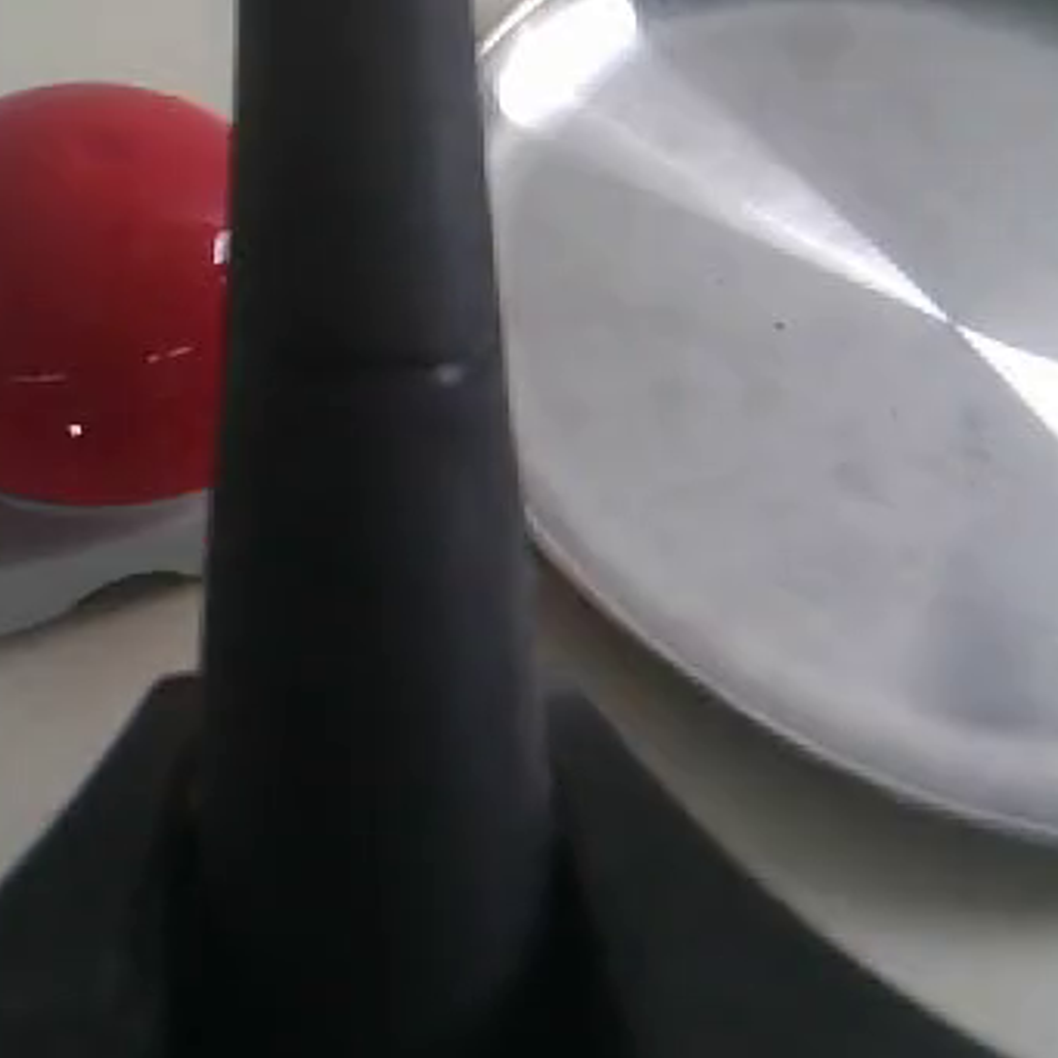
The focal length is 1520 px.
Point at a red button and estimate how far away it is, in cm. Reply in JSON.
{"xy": [44, 286], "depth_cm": 25.9}
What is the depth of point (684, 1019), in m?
0.068
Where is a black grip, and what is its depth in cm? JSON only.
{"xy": [370, 470], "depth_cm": 8.8}
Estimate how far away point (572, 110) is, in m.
0.393
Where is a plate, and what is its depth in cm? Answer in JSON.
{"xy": [941, 358], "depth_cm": 35.6}
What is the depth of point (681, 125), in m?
0.395
